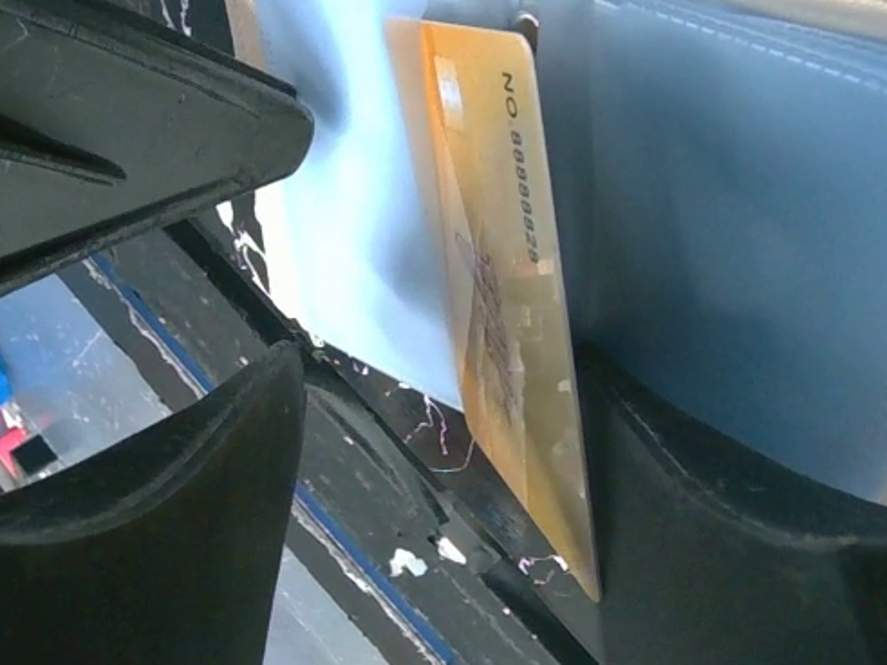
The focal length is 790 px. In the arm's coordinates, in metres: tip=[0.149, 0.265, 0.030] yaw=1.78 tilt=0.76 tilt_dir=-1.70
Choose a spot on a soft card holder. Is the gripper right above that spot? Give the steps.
Soft card holder: at (831, 201)
Going straight down, the gripper lands at: (457, 334)
Offset right in the picture ≈ 0.055 m
Offset up in the picture ≈ 0.051 m
Picture right, in the arm's axes = (cos(yaw), sin(yaw)) = (cos(1.78), sin(1.78)) = (-0.208, 0.978)
Picture up, in the arm's axes = (-sin(yaw), cos(yaw)) = (-0.978, -0.208)
Move = offset right · picture right + offset up · picture up = 0.055 · (-0.208, 0.978) + 0.051 · (-0.978, -0.208) = (-0.061, 0.043) m
Target = tip + move = (0.149, 0.265) + (-0.061, 0.043) = (0.088, 0.308) m
Distance to move = √((-0.061)² + 0.043²) = 0.075 m
Lined up (within 0.02 m)? 0.075 ≥ 0.02, so no
